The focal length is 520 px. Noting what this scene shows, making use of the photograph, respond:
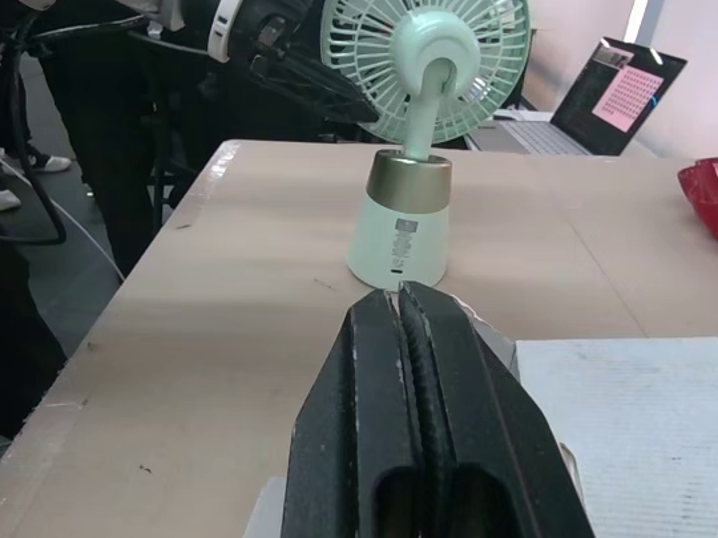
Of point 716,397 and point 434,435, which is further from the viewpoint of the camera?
point 716,397

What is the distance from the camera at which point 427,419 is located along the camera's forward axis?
0.212 feet

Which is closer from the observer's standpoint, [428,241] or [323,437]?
[323,437]

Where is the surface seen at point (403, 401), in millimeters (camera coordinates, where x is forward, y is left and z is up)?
(65, -6, -16)

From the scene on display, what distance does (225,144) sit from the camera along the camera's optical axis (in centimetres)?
67.3

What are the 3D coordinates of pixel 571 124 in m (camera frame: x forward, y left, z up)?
(1.000, -0.413, 0.283)

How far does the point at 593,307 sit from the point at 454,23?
0.813 ft

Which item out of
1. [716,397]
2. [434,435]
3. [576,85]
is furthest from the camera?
[576,85]

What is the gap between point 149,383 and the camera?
1.045 ft

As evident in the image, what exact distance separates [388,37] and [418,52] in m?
0.027

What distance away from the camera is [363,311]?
8.2 centimetres

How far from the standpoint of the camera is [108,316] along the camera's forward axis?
36.8cm

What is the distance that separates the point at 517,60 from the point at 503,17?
0.031 m

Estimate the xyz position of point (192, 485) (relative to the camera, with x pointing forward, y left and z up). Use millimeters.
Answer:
(263, 84, -110)

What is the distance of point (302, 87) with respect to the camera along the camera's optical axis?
1.073ft

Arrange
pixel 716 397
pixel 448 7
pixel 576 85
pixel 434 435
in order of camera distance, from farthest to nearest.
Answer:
pixel 576 85
pixel 448 7
pixel 716 397
pixel 434 435

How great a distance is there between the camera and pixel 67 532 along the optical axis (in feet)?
0.788

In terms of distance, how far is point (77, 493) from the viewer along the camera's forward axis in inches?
10.08

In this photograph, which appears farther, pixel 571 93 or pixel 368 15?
pixel 571 93

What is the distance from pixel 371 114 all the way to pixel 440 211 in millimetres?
92

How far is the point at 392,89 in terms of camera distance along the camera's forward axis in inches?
13.79

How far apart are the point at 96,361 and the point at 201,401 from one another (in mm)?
80
